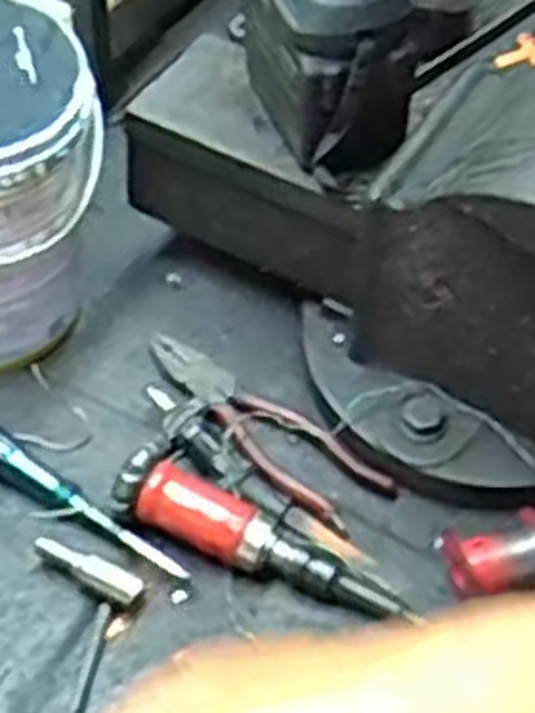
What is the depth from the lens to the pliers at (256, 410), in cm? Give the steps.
Opposite edges: (163, 334), (378, 494)
Real size across the view ≈ 18.2 cm
Size in the image = √((378 − 163)² + (494 − 334)²) = 268 px
Focal length ≈ 1200 px
Distance = focal length × real size ÷ size in the image = 1200 × 18.2 ÷ 268 = 81.5 cm
